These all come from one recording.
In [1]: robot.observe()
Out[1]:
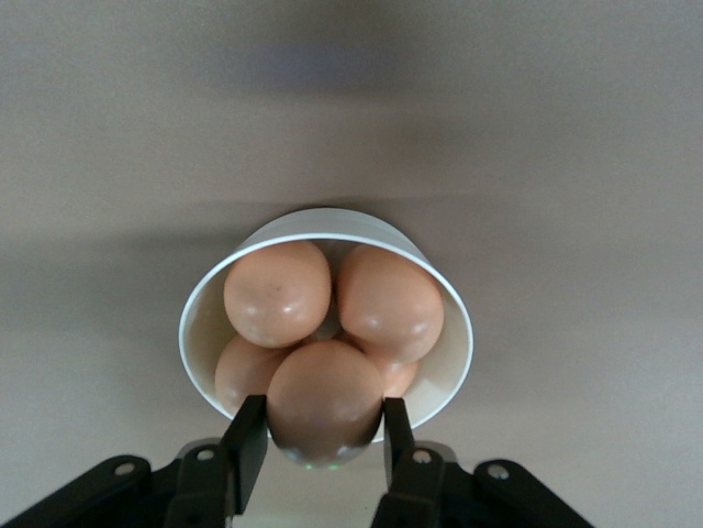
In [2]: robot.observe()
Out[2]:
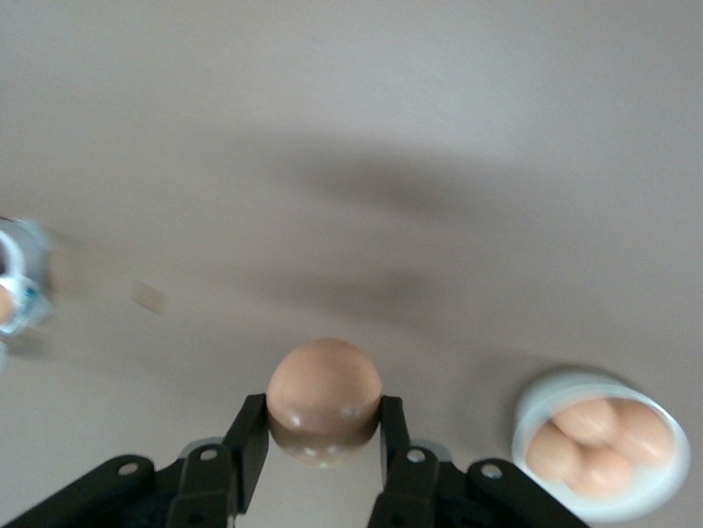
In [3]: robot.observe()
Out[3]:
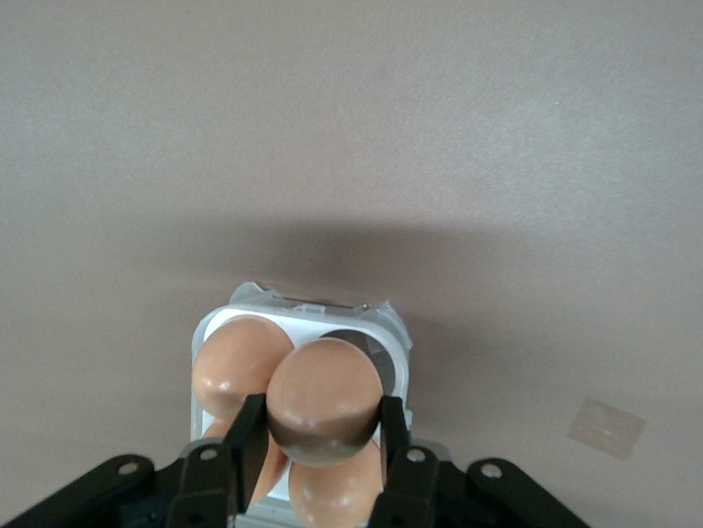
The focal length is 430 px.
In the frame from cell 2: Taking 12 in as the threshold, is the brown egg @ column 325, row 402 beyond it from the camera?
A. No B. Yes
A
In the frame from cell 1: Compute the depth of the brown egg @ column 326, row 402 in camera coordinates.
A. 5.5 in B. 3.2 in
A
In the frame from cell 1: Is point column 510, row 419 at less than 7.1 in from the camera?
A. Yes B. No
B
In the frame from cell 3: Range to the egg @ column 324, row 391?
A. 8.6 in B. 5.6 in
B
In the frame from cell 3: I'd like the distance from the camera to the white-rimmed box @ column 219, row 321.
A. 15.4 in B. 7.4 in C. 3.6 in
B
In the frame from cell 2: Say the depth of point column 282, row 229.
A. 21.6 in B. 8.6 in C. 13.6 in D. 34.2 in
C
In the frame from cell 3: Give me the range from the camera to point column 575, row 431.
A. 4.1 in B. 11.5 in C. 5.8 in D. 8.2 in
D
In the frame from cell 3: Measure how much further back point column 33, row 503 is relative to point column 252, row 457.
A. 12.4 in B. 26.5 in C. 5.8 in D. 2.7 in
C
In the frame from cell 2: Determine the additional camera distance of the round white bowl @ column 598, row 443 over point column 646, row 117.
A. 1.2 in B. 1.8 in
B
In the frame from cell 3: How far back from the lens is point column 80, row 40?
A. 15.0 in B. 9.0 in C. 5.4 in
B
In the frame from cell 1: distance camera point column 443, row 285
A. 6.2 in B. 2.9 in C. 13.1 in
A
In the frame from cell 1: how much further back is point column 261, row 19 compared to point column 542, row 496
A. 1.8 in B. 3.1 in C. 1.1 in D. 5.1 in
A
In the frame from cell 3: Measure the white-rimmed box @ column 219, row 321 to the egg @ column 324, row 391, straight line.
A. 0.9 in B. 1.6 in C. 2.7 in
C
